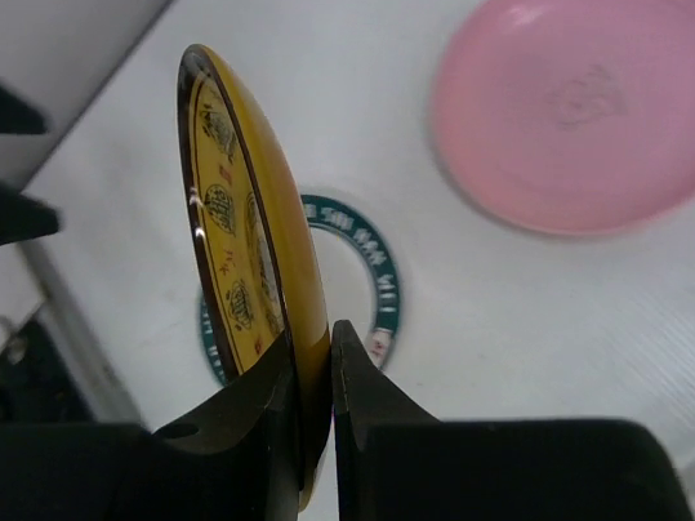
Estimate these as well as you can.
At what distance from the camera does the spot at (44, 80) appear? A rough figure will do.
roughly 59 centimeters
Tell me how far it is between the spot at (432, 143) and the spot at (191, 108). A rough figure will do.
roughly 24 centimeters
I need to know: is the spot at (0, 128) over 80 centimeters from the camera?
nope
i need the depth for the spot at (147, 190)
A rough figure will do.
roughly 50 centimeters
